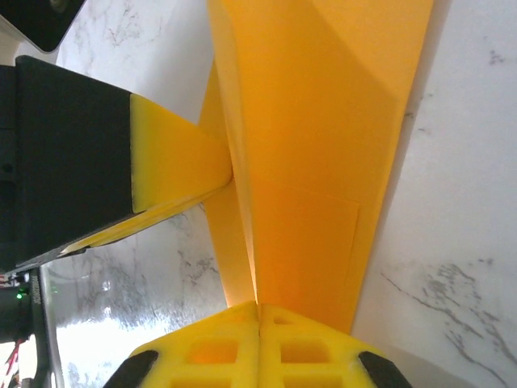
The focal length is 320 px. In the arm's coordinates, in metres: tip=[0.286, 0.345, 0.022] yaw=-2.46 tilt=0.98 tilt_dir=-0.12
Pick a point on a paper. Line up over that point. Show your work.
Paper: at (315, 162)
Going straight down, the gripper lands at: (282, 316)
Gap right in the picture ≈ 0.017 m
Gap up in the picture ≈ 0.046 m
Picture right, in the arm's axes = (cos(yaw), sin(yaw)) = (cos(-2.46), sin(-2.46)) = (-0.777, -0.630)
Picture up, in the arm's axes = (-sin(yaw), cos(yaw)) = (0.630, -0.777)
Move = gap right × picture right + gap up × picture up = 0.017 × (-0.777, -0.630) + 0.046 × (0.630, -0.777) = (0.016, -0.046) m
New position = tip + move = (0.286, 0.345) + (0.016, -0.046) = (0.302, 0.299) m
Distance to move = √(0.016² + (-0.046)²) = 0.049 m
Lined up to begin with (within 0.02 m)? 0.049 ≥ 0.02, so no
